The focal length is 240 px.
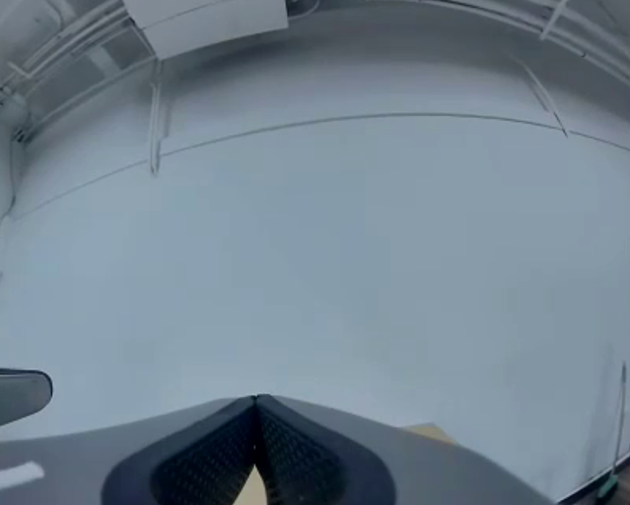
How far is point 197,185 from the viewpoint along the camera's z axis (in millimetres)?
1003

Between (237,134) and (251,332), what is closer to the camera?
(251,332)

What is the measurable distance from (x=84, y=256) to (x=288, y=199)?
1.08 m

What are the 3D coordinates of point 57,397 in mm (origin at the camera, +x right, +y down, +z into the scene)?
(-1259, 711, 634)

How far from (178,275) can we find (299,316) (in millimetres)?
521

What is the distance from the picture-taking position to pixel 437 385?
766 millimetres

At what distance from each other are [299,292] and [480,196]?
88.7cm

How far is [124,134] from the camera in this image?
44.44 inches

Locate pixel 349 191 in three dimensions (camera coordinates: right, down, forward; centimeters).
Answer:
(14.4, -24.7, 98.6)

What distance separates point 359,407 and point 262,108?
1.40 metres

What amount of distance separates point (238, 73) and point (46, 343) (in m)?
1.93

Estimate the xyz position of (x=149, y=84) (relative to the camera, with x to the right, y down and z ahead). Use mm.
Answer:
(-1058, -1209, 1256)

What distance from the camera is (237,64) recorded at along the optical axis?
129.0cm

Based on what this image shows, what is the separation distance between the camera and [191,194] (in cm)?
98.8

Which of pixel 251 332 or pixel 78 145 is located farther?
pixel 78 145

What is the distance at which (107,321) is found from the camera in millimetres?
795

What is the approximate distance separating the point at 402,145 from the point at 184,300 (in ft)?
3.77

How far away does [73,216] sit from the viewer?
966 millimetres

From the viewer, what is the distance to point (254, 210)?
0.96 m

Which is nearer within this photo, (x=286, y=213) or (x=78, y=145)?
(x=286, y=213)

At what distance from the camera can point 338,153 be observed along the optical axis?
3.425 feet
